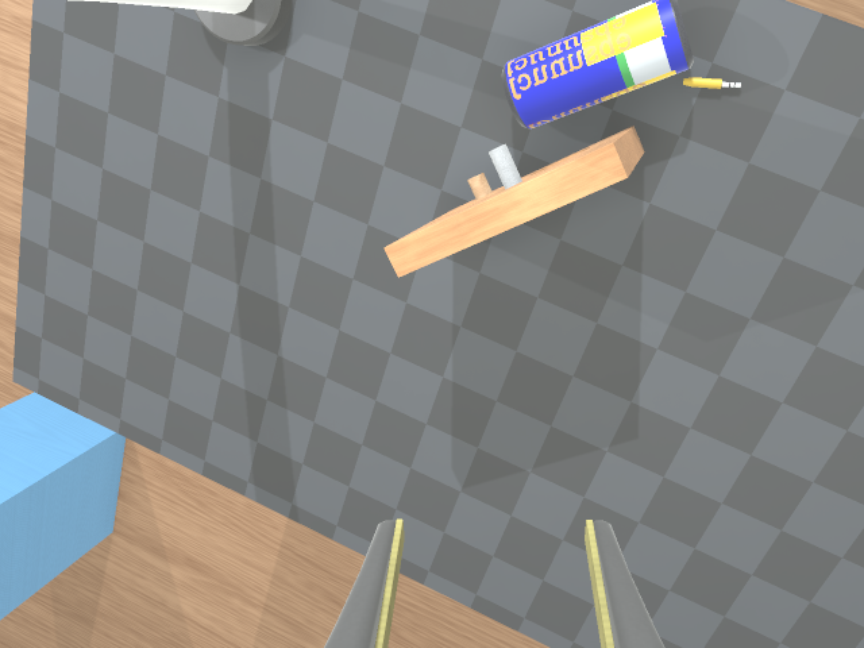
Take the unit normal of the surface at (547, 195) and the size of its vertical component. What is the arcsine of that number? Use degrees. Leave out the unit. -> 90
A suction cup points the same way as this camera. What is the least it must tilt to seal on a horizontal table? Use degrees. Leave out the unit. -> 28
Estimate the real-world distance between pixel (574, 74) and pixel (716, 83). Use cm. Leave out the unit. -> 11.0
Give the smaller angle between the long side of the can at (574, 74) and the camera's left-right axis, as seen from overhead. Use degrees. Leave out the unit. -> 23
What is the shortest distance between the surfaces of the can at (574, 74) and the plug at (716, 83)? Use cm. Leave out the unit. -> 1.2
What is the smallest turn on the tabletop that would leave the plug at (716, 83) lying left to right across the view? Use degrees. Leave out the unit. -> 2
